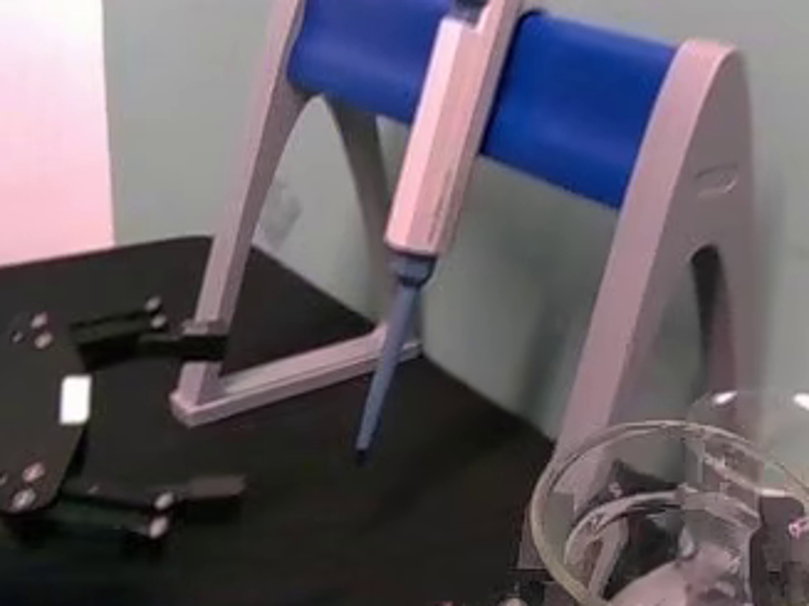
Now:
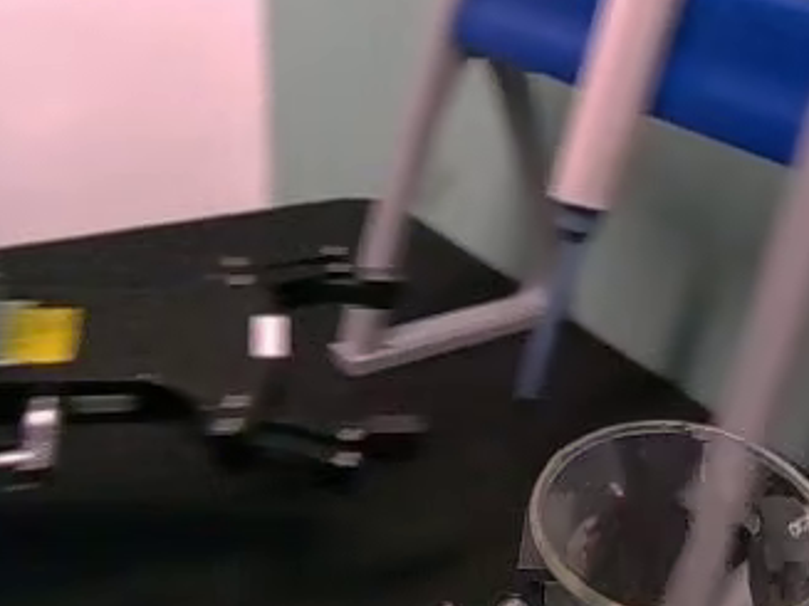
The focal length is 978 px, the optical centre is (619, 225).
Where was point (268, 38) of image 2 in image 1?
[103, 68]
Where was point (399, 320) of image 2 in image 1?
[236, 367]
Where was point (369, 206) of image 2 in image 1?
[211, 244]
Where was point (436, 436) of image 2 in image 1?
[266, 493]
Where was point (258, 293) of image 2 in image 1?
[59, 353]
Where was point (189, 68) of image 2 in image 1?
[14, 99]
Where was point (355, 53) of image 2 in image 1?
[195, 85]
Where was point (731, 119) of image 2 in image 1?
[562, 162]
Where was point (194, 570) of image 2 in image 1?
out of view
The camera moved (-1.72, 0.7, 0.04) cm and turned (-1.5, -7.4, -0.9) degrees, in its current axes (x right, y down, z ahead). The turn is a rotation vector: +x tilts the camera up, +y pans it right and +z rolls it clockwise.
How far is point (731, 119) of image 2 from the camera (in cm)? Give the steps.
Same point in image 1: (562, 162)
Lens distortion: small
Without the rotation = (562, 162) rotated by (1.5, 7.4, 0.9) degrees = (690, 136)
Parallax in x = 690 - 731 = -41 px
Pixels from centre = 690 - 619 = 71 px
Depth = (focal length * move right - pixels from centre * move ahead) / parallax = (978 * (-1.72) - 71 * 0.04) / (-41) = (-1682.16 - 2.84) / (-41) = -1685 / (-41) = 41.1 cm
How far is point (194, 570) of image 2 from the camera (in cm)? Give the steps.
Same point in image 1: out of view, so can't triangulate
Depth ≈ 42.3 cm
